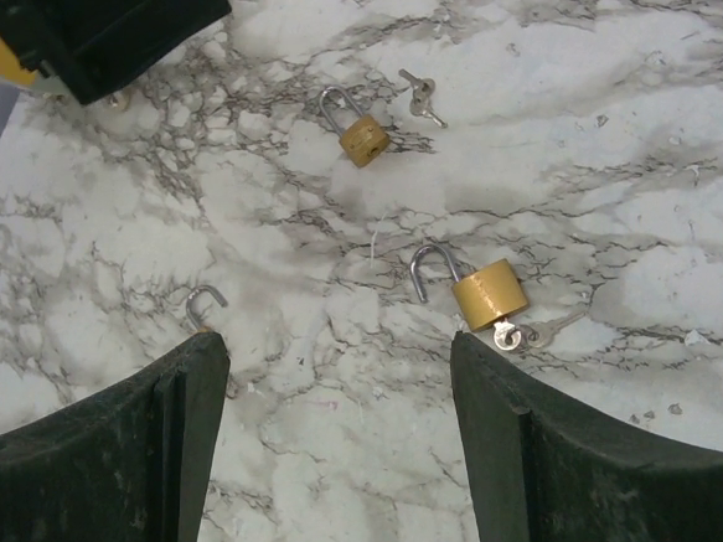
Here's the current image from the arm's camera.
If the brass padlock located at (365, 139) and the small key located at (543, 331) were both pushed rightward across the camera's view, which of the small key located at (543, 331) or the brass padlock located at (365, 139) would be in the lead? the small key
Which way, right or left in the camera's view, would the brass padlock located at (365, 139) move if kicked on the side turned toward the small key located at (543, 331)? left
